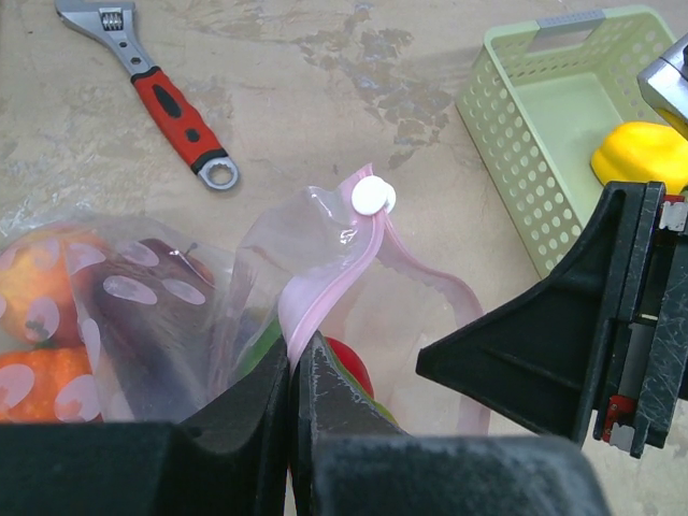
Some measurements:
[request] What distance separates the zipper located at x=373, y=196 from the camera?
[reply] 17.1 centimeters or so.
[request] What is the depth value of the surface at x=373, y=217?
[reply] Its depth is about 17.0 centimeters.
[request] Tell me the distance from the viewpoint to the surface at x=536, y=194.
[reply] Maybe 40.4 centimeters.
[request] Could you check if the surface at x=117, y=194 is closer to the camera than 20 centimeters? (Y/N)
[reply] N
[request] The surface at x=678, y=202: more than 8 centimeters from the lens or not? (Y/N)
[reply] Y
